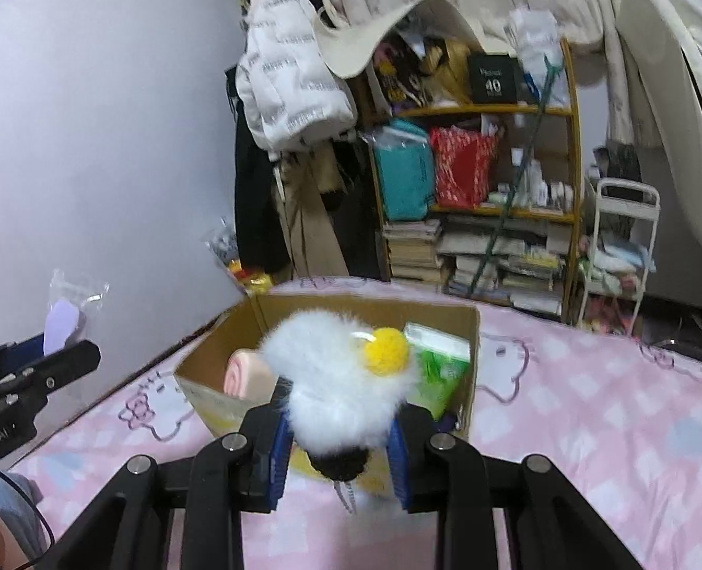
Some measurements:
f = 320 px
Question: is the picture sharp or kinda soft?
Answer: it's a bit soft and grainy, especially in the background.

Question: How much further from the camera does point (x=521, y=241) appear to be than point (x=515, y=53)?
Answer: 29.6 cm

Question: Camera-to-point (x=422, y=169) range?
Answer: 95.4 cm

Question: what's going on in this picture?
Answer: a black gripper is holding a fluffy white thing with a yellow pom-pom over a bed with an open cardboard box on it, with cluttered shelves and hanging clothes behind.

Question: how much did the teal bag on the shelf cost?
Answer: can't tell what it cost from a photo.

Question: Could you estimate how far the open cardboard box @ (x=470, y=369) is from the camera?
Answer: 22.0 cm

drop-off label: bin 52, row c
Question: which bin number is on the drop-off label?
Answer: bin 52

